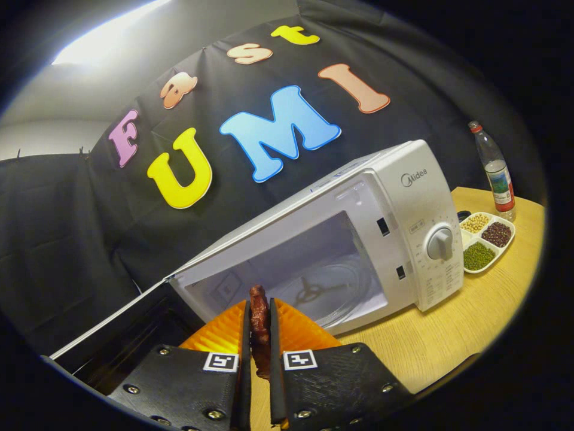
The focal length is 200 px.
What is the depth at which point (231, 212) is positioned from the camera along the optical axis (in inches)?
25.68

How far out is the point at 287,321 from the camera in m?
0.100

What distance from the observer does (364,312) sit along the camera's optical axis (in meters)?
0.219

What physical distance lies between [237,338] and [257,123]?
68.3 centimetres

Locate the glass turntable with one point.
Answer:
(333, 294)

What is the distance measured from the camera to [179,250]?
0.699m

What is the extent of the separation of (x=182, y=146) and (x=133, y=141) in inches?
14.60

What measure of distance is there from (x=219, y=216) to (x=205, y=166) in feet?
0.720

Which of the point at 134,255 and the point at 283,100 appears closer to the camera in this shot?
the point at 283,100

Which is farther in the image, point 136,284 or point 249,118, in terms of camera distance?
point 136,284

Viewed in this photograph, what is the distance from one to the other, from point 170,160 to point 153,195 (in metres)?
0.191

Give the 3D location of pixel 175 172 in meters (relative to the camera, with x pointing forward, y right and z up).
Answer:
(0.669, -0.434, 0.201)

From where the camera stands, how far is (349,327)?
228 mm

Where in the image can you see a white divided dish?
[488,239]

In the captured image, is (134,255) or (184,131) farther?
(134,255)

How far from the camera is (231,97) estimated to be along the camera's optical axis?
0.603 meters

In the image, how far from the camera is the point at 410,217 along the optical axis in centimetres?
15.5

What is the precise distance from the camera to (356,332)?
0.227 meters

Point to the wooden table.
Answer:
(446, 335)

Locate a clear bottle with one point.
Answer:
(494,170)

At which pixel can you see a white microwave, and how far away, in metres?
(410, 197), 0.150 metres

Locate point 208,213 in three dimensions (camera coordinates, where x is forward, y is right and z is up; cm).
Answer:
(66.6, -27.9, 1.0)
